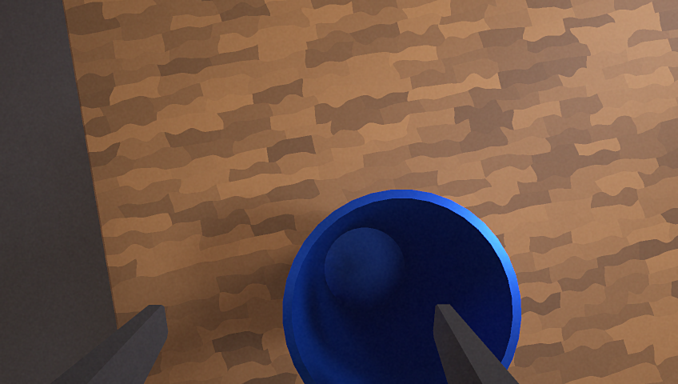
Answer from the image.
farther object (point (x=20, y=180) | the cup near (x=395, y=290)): point (x=20, y=180)
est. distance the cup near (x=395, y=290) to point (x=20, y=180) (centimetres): 106.6
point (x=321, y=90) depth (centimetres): 24.4
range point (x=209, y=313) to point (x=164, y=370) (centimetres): 4.2
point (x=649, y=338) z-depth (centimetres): 24.3
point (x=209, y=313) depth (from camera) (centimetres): 23.1
